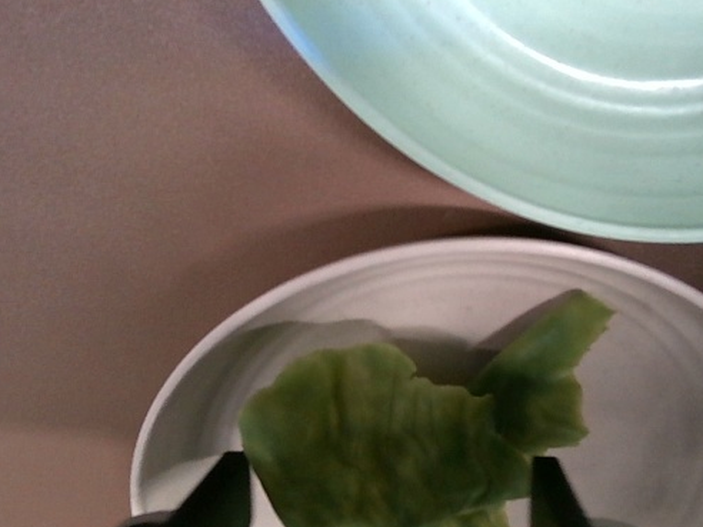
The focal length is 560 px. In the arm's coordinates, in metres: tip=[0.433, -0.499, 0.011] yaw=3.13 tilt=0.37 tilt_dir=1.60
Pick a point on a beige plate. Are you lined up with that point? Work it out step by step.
Beige plate: at (679, 360)
Where the gripper would land: (391, 489)
Offset right in the picture: about 0.084 m
Offset up in the picture: about 0.037 m
Picture right, in the arm's axes = (cos(yaw), sin(yaw)) = (cos(3.13), sin(3.13)) = (-1.000, 0.012)
Picture up, in the arm's axes = (-sin(yaw), cos(yaw)) = (-0.012, -1.000)
Move = offset right * picture right + offset up * picture up = 0.084 * (-1.000, 0.012) + 0.037 * (-0.012, -1.000) = (-0.084, -0.036) m
New position = tip + move = (0.433, -0.499) + (-0.084, -0.036) = (0.349, -0.535) m
Length of the move = sqrt((-0.084)^2 + (-0.036)^2) = 0.091 m
Lined up (within 0.02 m)? 0.091 >= 0.02, so no
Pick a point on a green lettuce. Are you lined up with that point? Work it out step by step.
Green lettuce: at (395, 474)
Where the gripper would land: (391, 489)
Offset right in the picture: about 0.004 m
Offset up in the picture: about 0.025 m
Picture right, in the arm's axes = (cos(yaw), sin(yaw)) = (cos(3.13), sin(3.13)) = (-1.000, 0.012)
Picture up, in the arm's axes = (-sin(yaw), cos(yaw)) = (-0.012, -1.000)
Move = offset right * picture right + offset up * picture up = 0.004 * (-1.000, 0.012) + 0.025 * (-0.012, -1.000) = (-0.004, -0.025) m
New position = tip + move = (0.433, -0.499) + (-0.004, -0.025) = (0.429, -0.524) m
Length of the move = sqrt((-0.004)^2 + (-0.025)^2) = 0.025 m
Lined up (within 0.02 m)? 0.025 >= 0.02, so no
